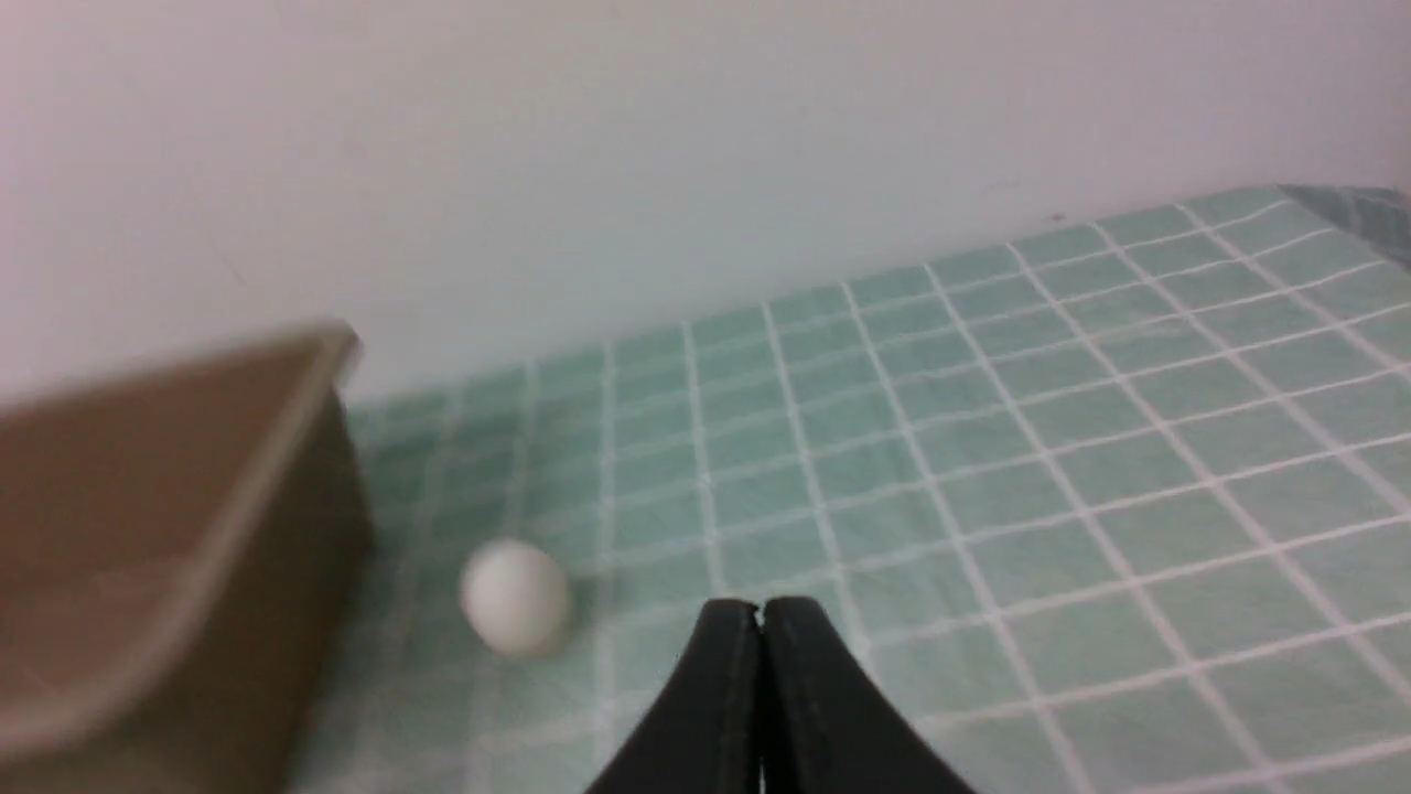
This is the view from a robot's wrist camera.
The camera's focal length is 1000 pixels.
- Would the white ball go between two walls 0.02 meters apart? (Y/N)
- N
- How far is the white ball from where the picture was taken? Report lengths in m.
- 0.387 meters
